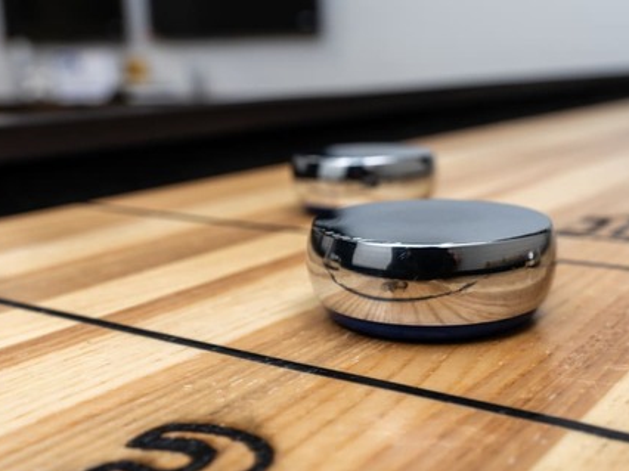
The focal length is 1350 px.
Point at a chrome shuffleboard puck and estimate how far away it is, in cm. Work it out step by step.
Position in the image: (431, 267)
Opposite edges: (310, 267), (552, 267)
Apparent size = 552 − 310 = 242 px
Physical size ≈ 5.7 cm
Distance from the camera = focal length × physical size / apparent size = 1350 × 5.7 / 242 = 31.8 cm
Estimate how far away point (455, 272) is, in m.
0.310
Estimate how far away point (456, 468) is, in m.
0.258
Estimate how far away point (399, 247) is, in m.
0.313
